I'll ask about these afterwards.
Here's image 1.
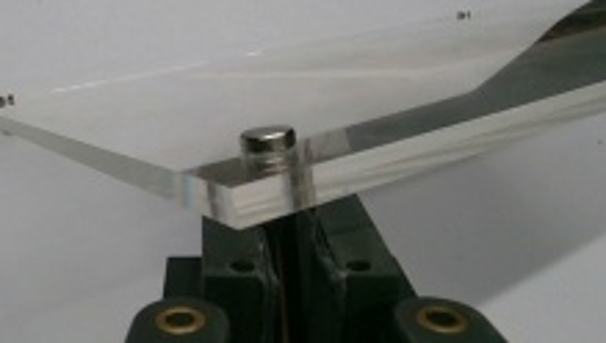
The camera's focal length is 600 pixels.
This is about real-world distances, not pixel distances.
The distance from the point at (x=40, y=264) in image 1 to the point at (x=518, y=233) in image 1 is 0.205 meters.
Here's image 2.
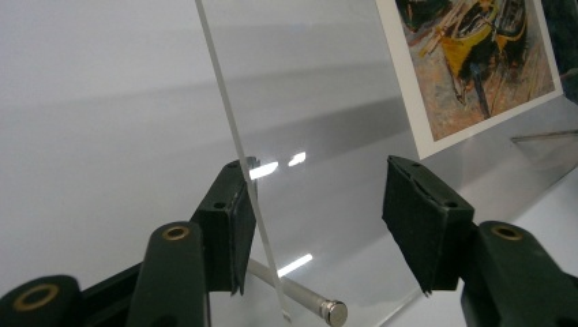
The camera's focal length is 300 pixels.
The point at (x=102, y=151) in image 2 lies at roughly 0.164 meters from the camera.
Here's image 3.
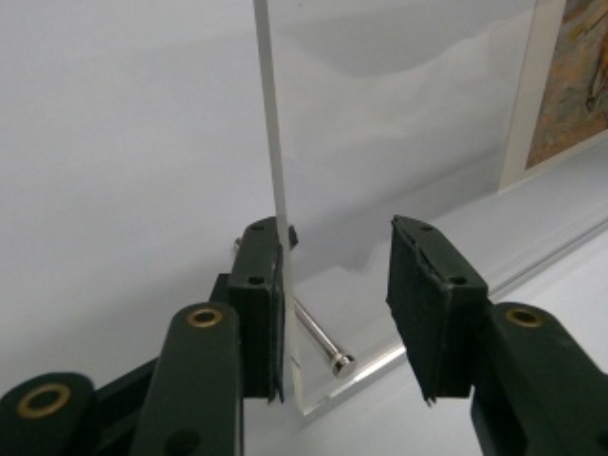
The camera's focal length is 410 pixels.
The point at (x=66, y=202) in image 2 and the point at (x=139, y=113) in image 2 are 0.069 meters apart.
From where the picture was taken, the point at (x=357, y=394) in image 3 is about 0.140 meters away.
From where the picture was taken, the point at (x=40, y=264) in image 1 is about 0.208 meters away.
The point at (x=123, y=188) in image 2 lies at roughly 0.154 meters from the camera.
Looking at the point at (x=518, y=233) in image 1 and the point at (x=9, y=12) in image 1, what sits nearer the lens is the point at (x=518, y=233) in image 1.
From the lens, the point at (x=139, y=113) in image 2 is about 0.188 meters away.
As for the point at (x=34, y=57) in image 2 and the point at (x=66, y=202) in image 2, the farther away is the point at (x=34, y=57) in image 2.
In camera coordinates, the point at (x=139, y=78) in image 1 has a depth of 0.308 meters.
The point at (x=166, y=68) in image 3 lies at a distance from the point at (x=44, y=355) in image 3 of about 0.159 meters.
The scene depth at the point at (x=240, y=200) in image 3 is 0.181 meters.
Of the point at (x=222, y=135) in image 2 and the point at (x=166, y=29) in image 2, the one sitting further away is the point at (x=166, y=29) in image 2.
